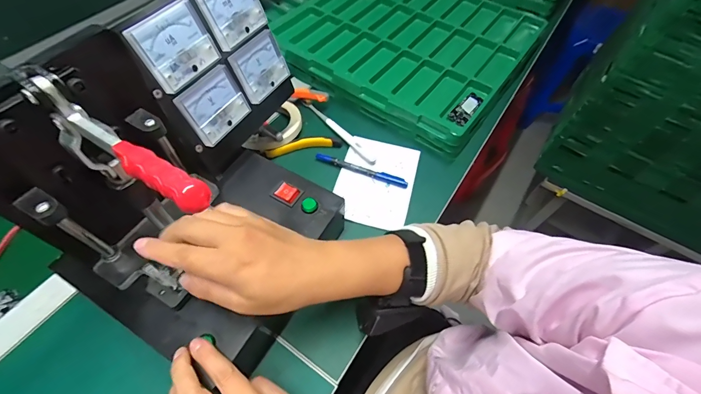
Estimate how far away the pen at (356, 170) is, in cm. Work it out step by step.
Opposite edges: (316, 155), (407, 185)
Actual size parallel to the image plane: about 13.6 cm
Size in pixels = sqrt((407 - 316)^2 + (185 - 155)^2) = 96 px
Focal length: about 330 px
Distance from the camera = focal length * actual size / size in pixels = 330 * 13.6 / 96 = 46.8 cm
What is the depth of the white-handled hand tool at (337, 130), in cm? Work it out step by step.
Opposite edges: (304, 100), (375, 163)
Actual size parallel to the image plane: about 14.4 cm
Size in pixels = sqrt((375 - 304)^2 + (163 - 100)^2) = 95 px
Distance from the camera = focal length * actual size / size in pixels = 330 * 14.4 / 95 = 50.0 cm
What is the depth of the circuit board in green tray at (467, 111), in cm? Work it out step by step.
Opposite edges: (476, 93), (451, 121)
Actual size parallel to the image plane: about 5.5 cm
Size in pixels = sqrt((476 - 451)^2 + (121 - 93)^2) = 38 px
Distance from the camera = focal length * actual size / size in pixels = 330 * 5.5 / 38 = 47.8 cm
